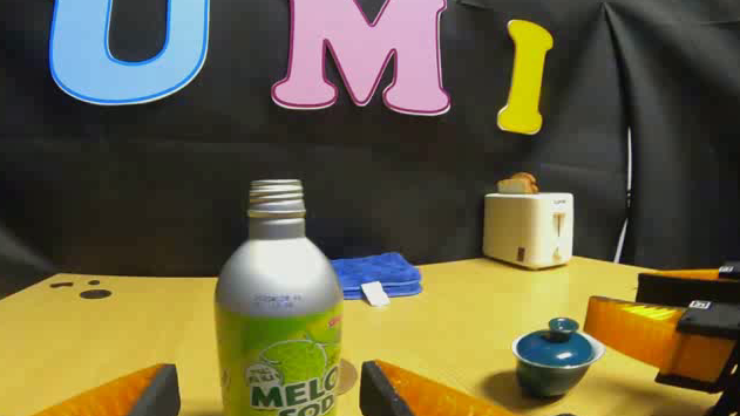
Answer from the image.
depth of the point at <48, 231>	44.0 cm
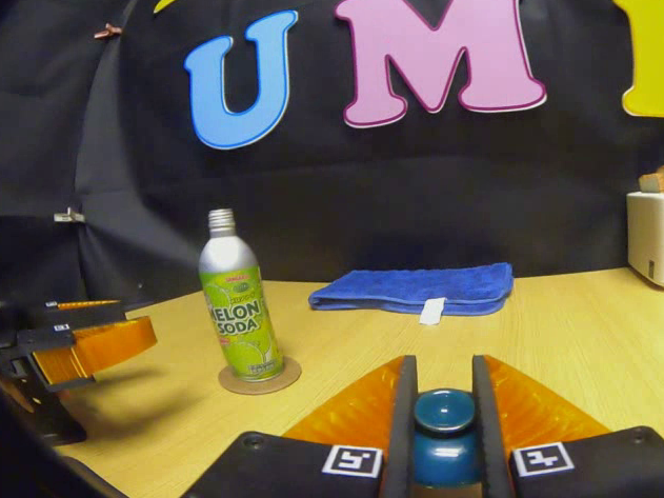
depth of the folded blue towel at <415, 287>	61.7 cm
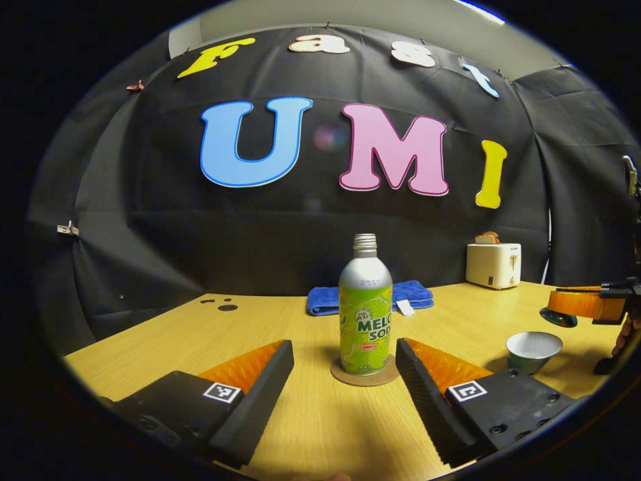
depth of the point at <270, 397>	8.4 cm
